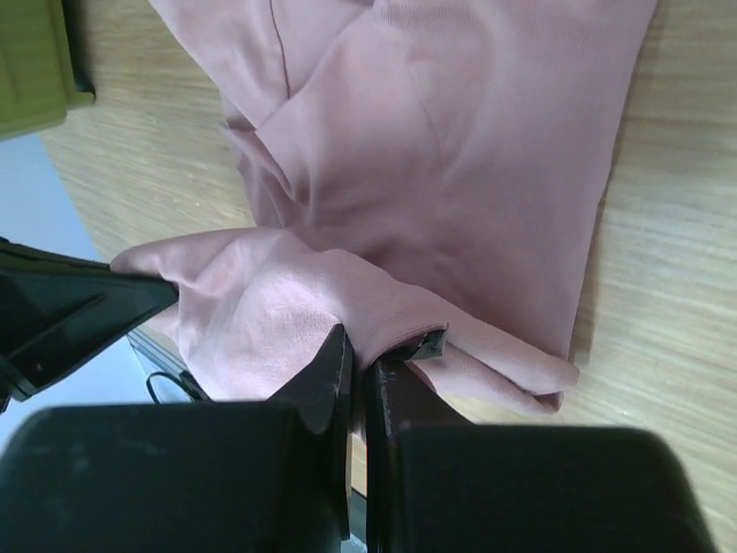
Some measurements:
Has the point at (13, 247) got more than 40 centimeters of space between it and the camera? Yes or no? No.
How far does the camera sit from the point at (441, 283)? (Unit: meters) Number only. 0.227
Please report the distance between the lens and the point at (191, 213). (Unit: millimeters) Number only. 405
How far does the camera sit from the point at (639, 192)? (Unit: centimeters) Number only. 16.2
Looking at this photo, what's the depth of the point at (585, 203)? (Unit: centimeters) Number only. 16.9
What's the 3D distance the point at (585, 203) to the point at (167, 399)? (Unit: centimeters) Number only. 84.6
